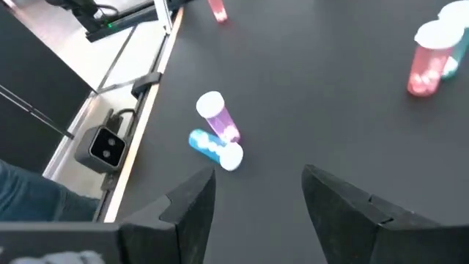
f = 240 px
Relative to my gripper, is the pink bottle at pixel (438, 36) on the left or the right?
right
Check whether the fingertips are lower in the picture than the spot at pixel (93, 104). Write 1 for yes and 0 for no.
1
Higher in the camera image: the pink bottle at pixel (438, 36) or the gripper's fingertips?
the pink bottle at pixel (438, 36)
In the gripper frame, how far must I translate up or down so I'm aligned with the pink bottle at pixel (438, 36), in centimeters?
6.2 up
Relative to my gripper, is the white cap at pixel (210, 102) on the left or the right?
left
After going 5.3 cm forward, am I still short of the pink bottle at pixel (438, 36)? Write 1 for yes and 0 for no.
1
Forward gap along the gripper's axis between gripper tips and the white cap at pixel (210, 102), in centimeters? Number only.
12.6
